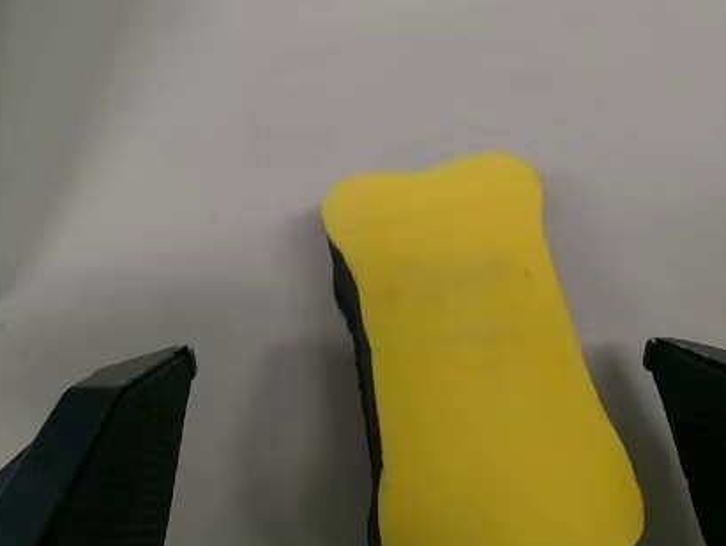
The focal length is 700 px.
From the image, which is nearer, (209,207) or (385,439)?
(385,439)

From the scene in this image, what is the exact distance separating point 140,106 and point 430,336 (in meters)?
0.09

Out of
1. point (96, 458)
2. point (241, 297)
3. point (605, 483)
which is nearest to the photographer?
point (96, 458)

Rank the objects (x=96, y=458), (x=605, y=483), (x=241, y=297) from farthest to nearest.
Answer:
1. (x=241, y=297)
2. (x=605, y=483)
3. (x=96, y=458)

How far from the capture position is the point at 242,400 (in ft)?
0.38

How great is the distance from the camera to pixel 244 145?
146 millimetres

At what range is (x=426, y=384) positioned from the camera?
0.323 feet

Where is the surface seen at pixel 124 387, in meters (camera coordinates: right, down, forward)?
(-0.026, 0.013, 0.076)

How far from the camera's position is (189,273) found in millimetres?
131

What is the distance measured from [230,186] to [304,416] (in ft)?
0.17

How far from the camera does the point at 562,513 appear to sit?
89mm

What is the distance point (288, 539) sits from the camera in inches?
4.14

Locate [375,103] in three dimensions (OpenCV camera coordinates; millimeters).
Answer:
(3, -36, 150)

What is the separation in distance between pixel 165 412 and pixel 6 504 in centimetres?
2.8

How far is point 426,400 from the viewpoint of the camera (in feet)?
0.32

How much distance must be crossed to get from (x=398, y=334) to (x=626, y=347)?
42mm

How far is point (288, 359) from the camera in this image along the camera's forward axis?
12.1 centimetres

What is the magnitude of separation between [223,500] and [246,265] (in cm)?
4.4

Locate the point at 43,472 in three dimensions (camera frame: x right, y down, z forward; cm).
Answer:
(-3.0, 1.9, 6.3)

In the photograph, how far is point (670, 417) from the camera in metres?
0.10

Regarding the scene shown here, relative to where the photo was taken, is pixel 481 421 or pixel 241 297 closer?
pixel 481 421

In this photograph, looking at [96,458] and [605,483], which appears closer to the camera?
[96,458]

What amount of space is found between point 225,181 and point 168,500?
0.235 ft
